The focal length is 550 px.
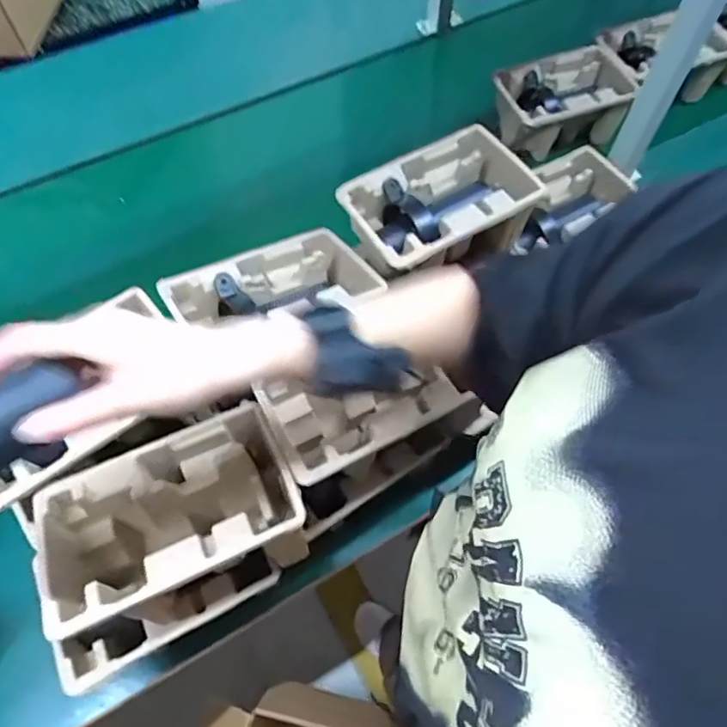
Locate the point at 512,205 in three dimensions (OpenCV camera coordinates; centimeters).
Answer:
(18.0, -19.0, 66.2)

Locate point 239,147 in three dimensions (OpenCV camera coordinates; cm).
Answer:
(-28.0, -48.8, 123.9)

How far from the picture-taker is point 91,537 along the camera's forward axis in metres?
0.54

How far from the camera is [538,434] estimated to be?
0.956 ft

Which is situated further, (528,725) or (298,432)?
(298,432)

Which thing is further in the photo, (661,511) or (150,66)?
(150,66)

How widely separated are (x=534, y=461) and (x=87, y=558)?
0.44 meters

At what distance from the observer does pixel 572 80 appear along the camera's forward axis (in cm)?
99.6

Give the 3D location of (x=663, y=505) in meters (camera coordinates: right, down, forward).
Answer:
(0.125, 0.059, 0.229)

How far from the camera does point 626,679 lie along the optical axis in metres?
0.23

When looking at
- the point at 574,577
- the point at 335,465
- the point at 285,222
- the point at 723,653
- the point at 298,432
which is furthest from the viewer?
the point at 285,222

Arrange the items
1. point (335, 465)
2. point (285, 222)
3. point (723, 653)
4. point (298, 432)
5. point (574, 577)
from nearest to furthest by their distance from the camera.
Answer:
point (723, 653), point (574, 577), point (335, 465), point (298, 432), point (285, 222)

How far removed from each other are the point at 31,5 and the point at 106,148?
1.295ft

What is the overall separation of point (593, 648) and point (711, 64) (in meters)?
1.18

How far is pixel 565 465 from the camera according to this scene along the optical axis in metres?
0.27

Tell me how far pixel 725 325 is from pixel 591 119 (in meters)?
0.94

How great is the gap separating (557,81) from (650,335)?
0.92 meters

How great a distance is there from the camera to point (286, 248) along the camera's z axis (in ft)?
2.26

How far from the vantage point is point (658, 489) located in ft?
0.76

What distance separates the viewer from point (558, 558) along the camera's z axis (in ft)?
0.87

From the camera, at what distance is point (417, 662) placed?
41.7 centimetres

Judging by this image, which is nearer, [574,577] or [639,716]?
[639,716]

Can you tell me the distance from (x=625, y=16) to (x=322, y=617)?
189.8 centimetres
